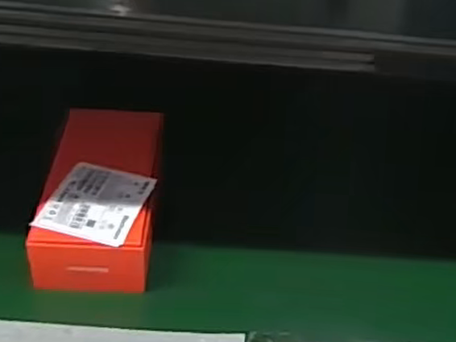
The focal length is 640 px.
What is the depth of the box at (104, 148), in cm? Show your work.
Edge pixels: (94, 109), (94, 292)
Real size ~ 16.7 cm
Apparent size = 292 - 109 = 183 px
Distance from the camera = focal length * real size / apparent size = 640 * 16.7 / 183 = 58.4 cm
